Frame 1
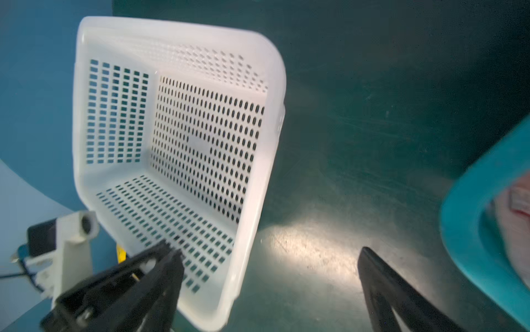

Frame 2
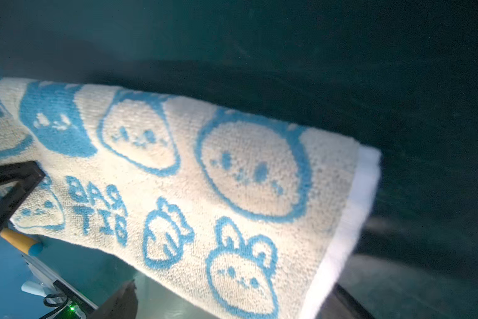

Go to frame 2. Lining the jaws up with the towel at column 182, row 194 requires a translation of 21 mm left and 27 mm up.
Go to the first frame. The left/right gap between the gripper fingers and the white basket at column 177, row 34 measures 77 mm left.
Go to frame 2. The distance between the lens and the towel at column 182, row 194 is 115 mm.
